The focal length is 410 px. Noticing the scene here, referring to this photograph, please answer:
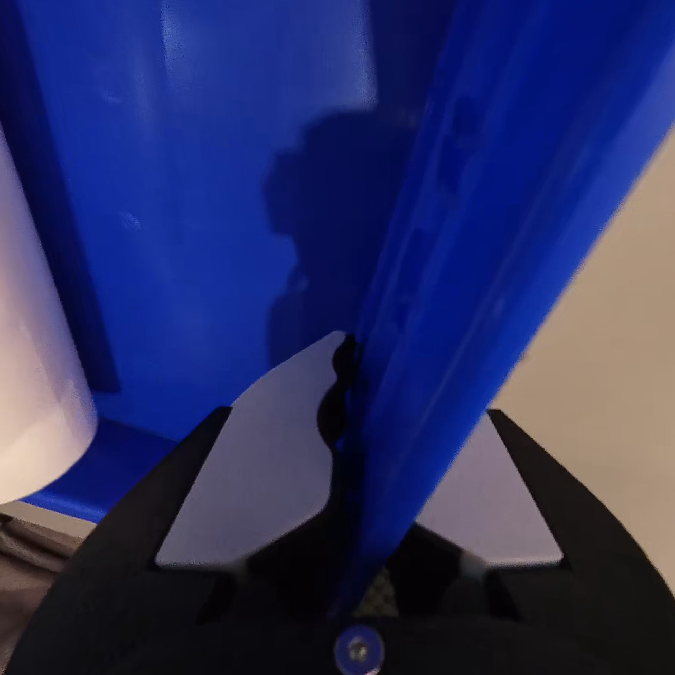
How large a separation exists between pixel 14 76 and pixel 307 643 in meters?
0.174

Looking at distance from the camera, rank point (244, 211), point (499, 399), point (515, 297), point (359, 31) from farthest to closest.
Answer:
point (499, 399) → point (244, 211) → point (359, 31) → point (515, 297)

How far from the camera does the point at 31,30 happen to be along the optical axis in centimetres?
13.1

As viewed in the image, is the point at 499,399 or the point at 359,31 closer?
the point at 359,31

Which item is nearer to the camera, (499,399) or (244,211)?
(244,211)

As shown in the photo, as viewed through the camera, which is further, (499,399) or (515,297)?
(499,399)

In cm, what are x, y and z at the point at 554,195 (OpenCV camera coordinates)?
(2.2, -1.4, 4.1)

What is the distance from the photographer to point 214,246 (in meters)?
0.159

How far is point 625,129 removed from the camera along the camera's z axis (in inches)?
1.41

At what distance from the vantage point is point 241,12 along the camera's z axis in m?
0.117

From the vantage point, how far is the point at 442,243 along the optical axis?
0.069 metres

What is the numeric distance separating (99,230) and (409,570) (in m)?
0.160

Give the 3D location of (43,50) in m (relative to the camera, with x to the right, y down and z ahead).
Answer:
(-0.084, -0.083, 0.133)

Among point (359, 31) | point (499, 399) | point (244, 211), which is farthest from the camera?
point (499, 399)

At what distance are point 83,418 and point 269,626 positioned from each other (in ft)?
0.562

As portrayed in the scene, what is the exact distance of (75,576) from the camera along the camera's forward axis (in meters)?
0.063

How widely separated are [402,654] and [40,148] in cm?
17.9

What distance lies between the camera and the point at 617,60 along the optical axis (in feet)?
0.118

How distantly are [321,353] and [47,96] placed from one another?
11.8cm

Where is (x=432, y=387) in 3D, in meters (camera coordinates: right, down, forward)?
(0.014, 0.007, 0.058)

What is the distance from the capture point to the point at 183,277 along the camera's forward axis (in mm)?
169

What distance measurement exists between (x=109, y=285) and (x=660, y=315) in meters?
0.208

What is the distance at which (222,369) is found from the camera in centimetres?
19.3
